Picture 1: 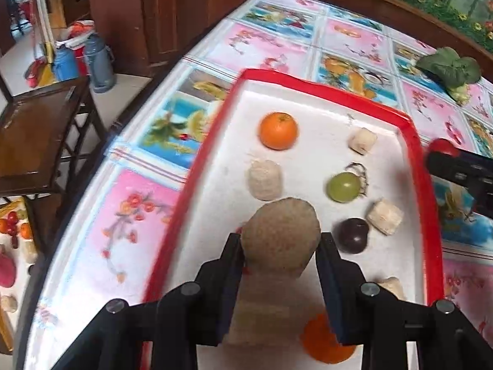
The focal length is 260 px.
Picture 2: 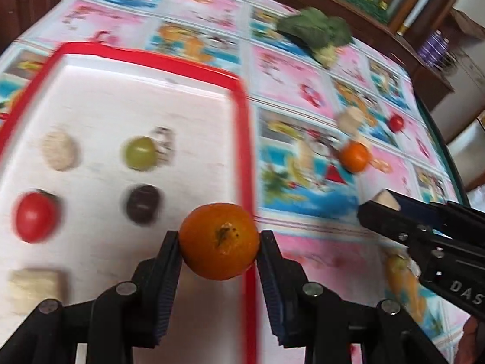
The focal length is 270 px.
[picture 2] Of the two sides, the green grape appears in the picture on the left.
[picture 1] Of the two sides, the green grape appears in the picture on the right.
